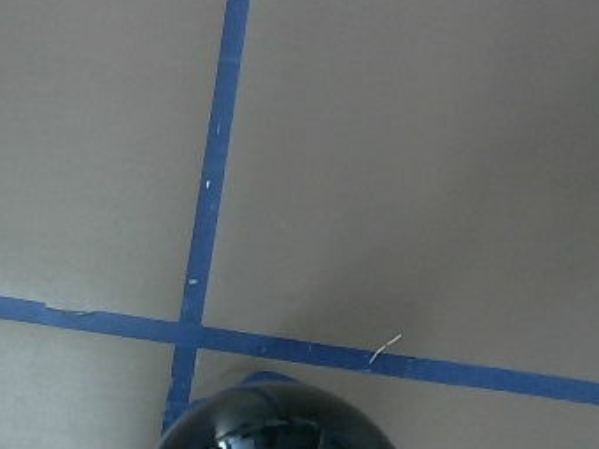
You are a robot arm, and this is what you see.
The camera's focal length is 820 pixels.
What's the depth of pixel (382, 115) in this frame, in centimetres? about 36.7 centimetres
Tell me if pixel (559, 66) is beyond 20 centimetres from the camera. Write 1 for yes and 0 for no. 1
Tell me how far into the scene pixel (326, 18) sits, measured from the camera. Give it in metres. about 0.365 metres
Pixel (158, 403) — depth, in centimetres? about 35.7 centimetres
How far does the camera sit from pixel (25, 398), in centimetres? about 35.1 centimetres
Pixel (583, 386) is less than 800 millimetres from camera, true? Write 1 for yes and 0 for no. 1
